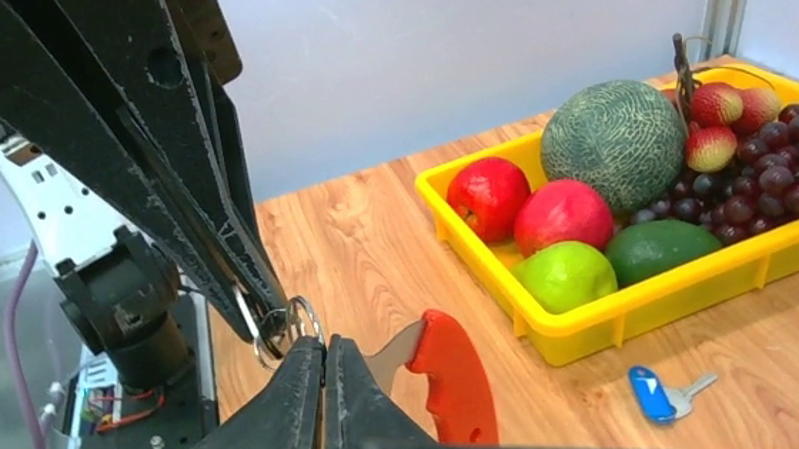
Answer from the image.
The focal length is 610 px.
The range from the camera to the blue key at pixel 644,381 is 43.1 cm.
The lateral correction needed for the blue key at pixel 644,381 is to the right.
